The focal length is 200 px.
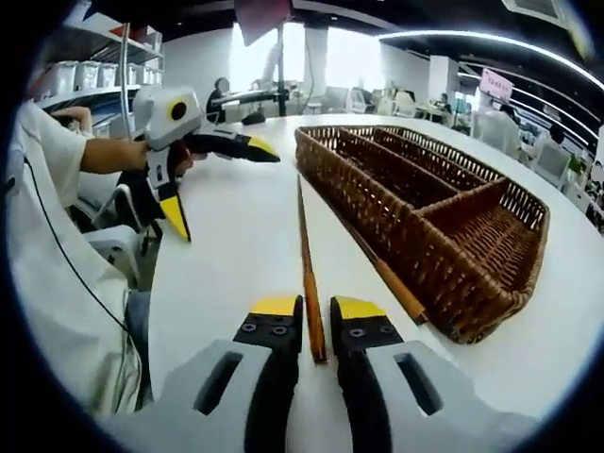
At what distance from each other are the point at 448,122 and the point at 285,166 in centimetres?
443.0

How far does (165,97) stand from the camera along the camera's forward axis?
0.158 meters

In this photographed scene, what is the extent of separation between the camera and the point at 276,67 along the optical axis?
2.364 ft

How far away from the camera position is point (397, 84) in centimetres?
405.0

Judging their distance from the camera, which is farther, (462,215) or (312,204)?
(312,204)

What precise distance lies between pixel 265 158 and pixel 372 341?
240 mm

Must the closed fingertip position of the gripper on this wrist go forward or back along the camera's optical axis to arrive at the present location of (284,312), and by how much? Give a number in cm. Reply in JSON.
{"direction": "back", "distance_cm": 4.0}

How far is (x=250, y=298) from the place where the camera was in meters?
0.125

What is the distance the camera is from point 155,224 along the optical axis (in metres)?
0.932

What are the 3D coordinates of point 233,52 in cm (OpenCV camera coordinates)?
(-157.4, -315.9, 281.8)

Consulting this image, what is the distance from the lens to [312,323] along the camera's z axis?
0.352 ft

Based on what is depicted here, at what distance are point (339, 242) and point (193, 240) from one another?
13.9cm

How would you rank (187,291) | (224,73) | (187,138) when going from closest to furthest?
(187,291) < (187,138) < (224,73)

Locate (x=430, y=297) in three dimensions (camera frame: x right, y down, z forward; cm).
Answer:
(8.0, 5.9, 10.8)

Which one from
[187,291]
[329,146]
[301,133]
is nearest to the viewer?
[187,291]

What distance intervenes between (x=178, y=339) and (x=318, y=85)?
172.65 inches

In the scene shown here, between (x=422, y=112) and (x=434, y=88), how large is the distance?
2129mm

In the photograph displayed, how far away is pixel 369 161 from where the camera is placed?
0.274m

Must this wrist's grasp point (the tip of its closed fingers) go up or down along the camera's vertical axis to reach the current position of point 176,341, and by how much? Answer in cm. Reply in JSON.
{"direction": "down", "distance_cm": 3.2}

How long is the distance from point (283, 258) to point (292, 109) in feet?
7.889

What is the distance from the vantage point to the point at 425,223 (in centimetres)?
10.8

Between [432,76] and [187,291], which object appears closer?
[187,291]

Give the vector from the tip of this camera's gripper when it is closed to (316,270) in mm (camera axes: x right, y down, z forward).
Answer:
(-8, -10, 20)

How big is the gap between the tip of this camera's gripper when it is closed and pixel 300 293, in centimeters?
2.0

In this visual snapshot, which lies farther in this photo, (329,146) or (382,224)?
(329,146)

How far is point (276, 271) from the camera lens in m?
0.146

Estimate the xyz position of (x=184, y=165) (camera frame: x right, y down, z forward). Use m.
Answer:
(-0.180, -0.063, 0.235)
